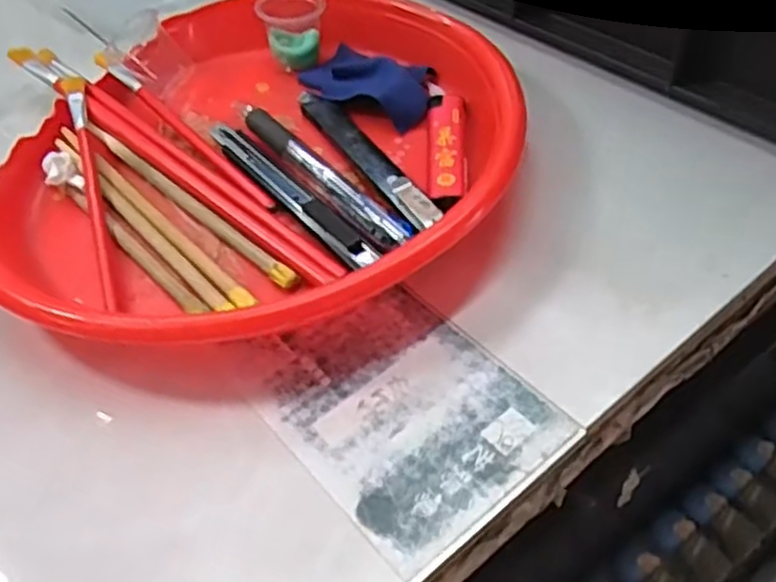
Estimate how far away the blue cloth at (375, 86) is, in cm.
39.6
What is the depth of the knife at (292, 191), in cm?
34.0
